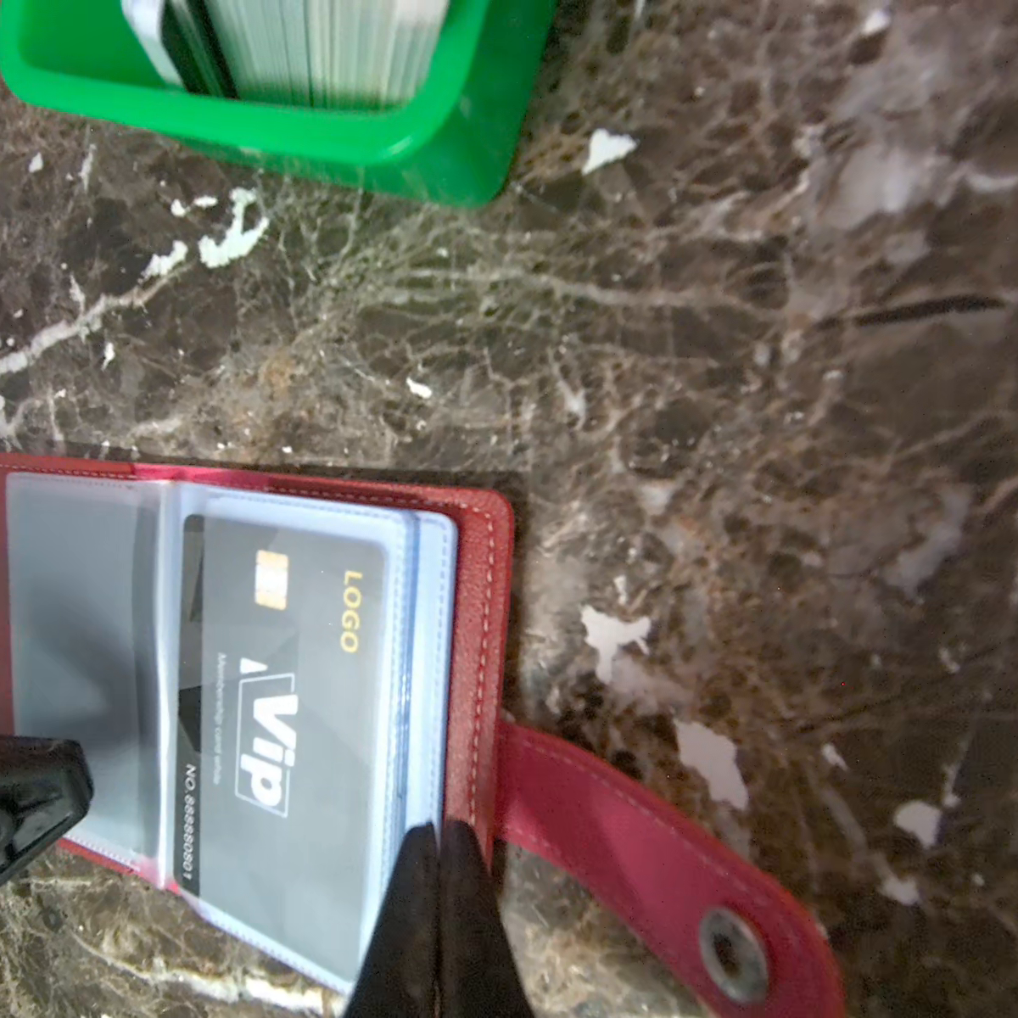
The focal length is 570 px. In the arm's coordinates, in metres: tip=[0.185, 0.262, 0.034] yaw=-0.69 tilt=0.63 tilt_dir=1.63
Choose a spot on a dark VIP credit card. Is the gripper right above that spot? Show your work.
Dark VIP credit card: pixel (283, 595)
Where the gripper would land: (479, 794)
Error right in the picture ≈ -0.038 m
Error up in the picture ≈ 0.038 m
Picture right, in the arm's axes = (cos(yaw), sin(yaw)) = (cos(-0.69), sin(-0.69)) = (0.771, -0.637)
Picture up, in the arm's axes = (-sin(yaw), cos(yaw)) = (0.637, 0.771)
Move = error right * picture right + error up * picture up = -0.038 * (0.771, -0.637) + 0.038 * (0.637, 0.771) = (-0.005, 0.054) m
Target = tip + move = (0.185, 0.262) + (-0.005, 0.054) = (0.180, 0.316) m
Length of the move = sqrt((-0.005)^2 + 0.054^2) = 0.054 m
Lined up (within 0.02 m)? 0.054 >= 0.02, so no
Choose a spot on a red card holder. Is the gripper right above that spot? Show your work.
Red card holder: pixel (567, 808)
Where the gripper would land: (479, 794)
Error right in the picture ≈ 0.019 m
Error up in the picture ≈ 0.004 m
Picture right, in the arm's axes = (cos(yaw), sin(yaw)) = (cos(-0.69), sin(-0.69)) = (0.771, -0.637)
Picture up, in the arm's axes = (-sin(yaw), cos(yaw)) = (0.637, 0.771)
Move = error right * picture right + error up * picture up = 0.019 * (0.771, -0.637) + 0.004 * (0.637, 0.771) = (0.017, -0.009) m
Target = tip + move = (0.185, 0.262) + (0.017, -0.009) = (0.202, 0.253) m
Length of the move = sqrt(0.017^2 + (-0.009)^2) = 0.019 m
Lined up (within 0.02 m)? 0.019 < 0.02, so yes
